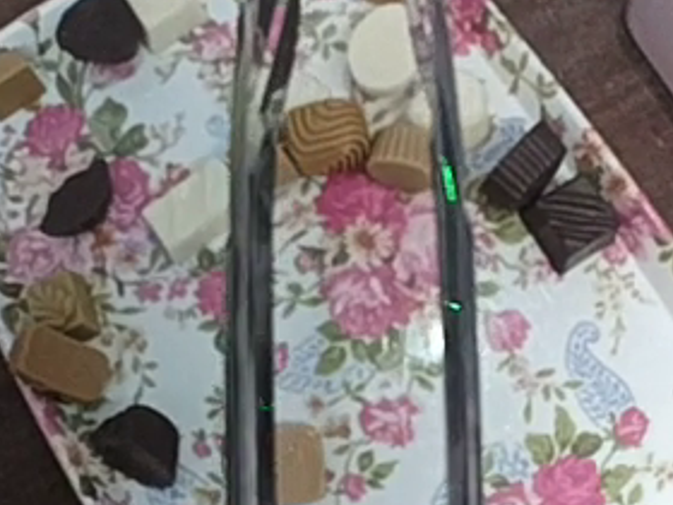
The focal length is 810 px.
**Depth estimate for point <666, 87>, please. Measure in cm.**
It's roughly 30.3 cm from the lens.

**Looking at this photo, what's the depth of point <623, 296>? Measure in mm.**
Looks like 271 mm.

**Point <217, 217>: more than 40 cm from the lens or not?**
no

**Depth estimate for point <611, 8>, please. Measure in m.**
It's roughly 0.315 m from the lens.

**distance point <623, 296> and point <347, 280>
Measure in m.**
It's about 0.097 m.

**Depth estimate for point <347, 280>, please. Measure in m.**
I'd estimate 0.276 m.

